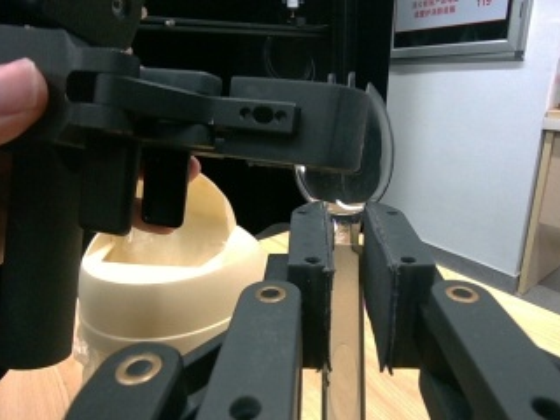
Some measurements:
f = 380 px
[request] depth from camera for the surface at (343,27)
In metres, please.
[reply] 1.47 meters
[request] How far apart are the surface at (174,252) and the surface at (343,27) in real space, point to point in metres?
[reply] 1.46 meters
[request] Tell me the distance from the viewpoint to the surface at (483,235). In metres, please.
[reply] 1.53 meters
[request] At what distance from the camera does the surface at (315,361) appear in metres?
[reply] 0.08 meters
